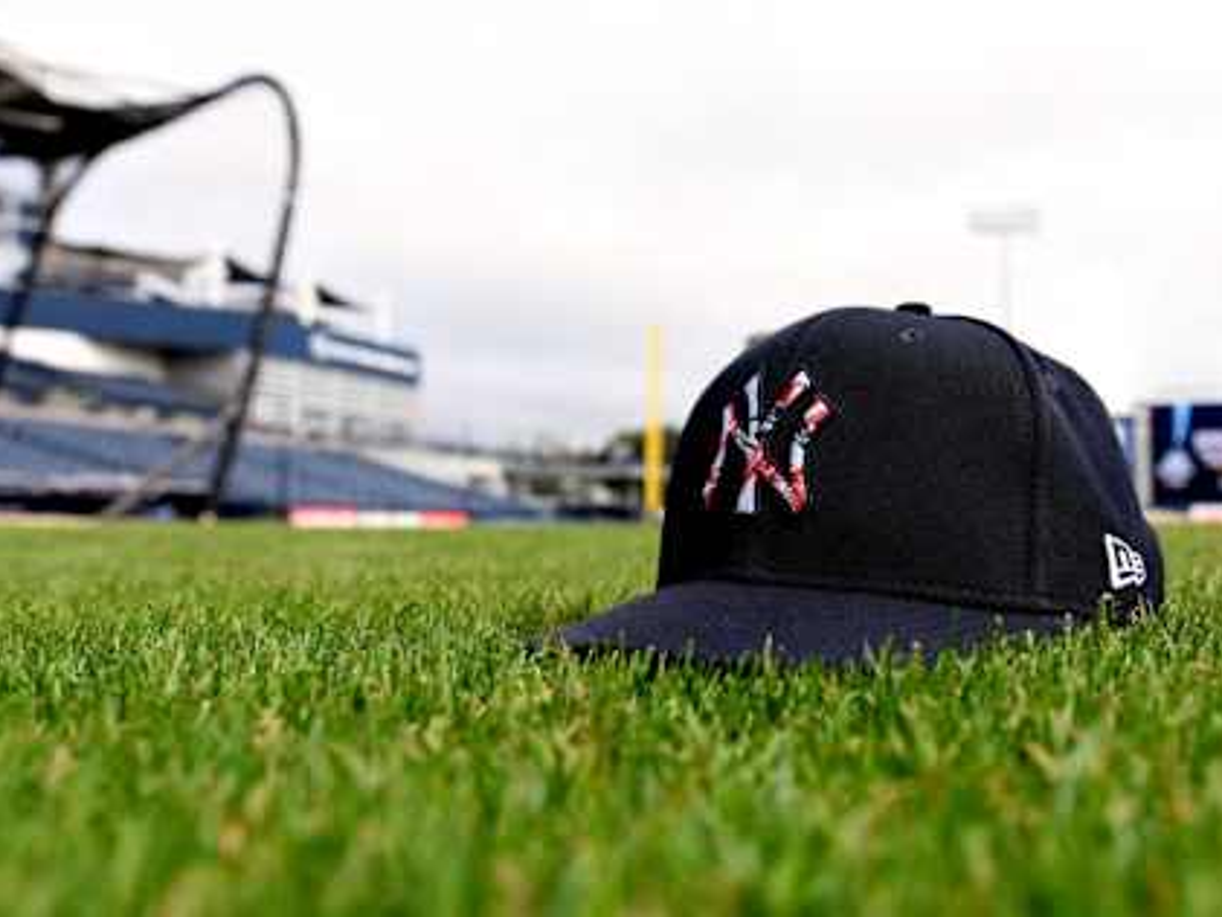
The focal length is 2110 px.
**Depth reading at the navy baseball cap, in cm? Round it.**
roughly 81 centimetres

**What's the distance to the interlocking ny logo located at [761, 445] from the camera position, in cm? Round it.**
roughly 82 centimetres

**Please report the distance between the lens and pixel [994, 404]. (in cm) Round it.**
roughly 83 centimetres

**Range to the baseball cap brim, in cm? Round it.**
roughly 79 centimetres

**Can you tell if pixel [938, 497] is more than 60 centimetres away from the camera? Write 1 for yes and 0 for no.**
1

